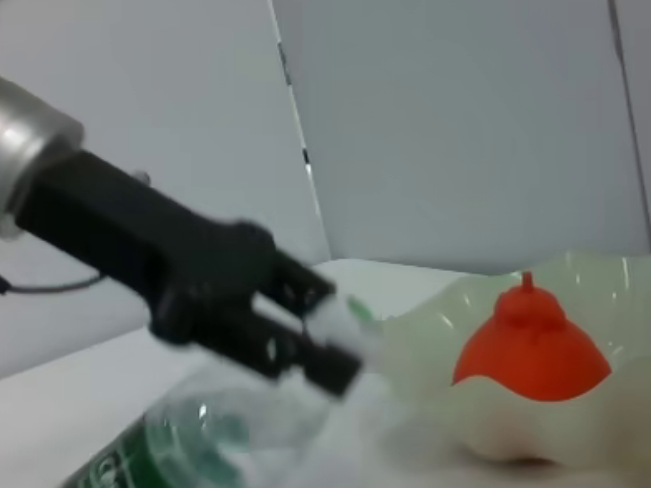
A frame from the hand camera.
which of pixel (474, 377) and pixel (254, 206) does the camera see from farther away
Pixel (254, 206).
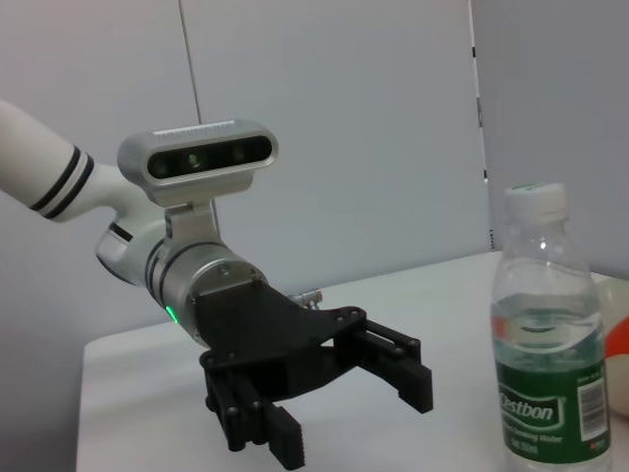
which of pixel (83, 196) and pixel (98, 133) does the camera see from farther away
Pixel (98, 133).
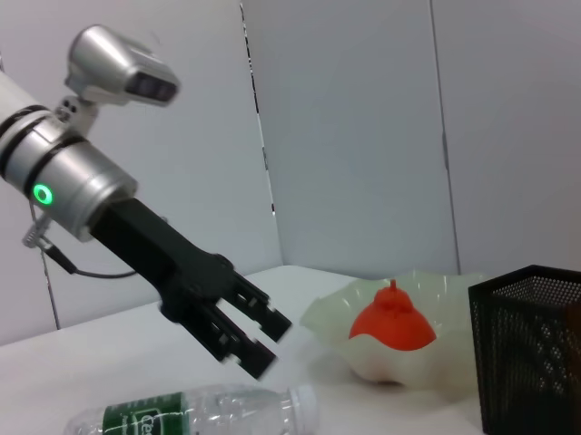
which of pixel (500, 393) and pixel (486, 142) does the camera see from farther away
Pixel (486, 142).
